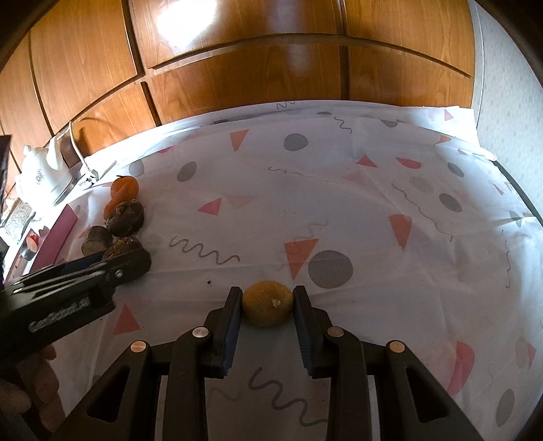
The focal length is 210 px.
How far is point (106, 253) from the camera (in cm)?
13.9
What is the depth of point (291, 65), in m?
0.278
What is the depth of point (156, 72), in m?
0.270
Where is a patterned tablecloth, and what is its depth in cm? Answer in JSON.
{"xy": [339, 203], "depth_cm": 16.9}
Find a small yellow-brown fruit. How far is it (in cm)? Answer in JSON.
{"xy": [268, 307], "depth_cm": 10.3}
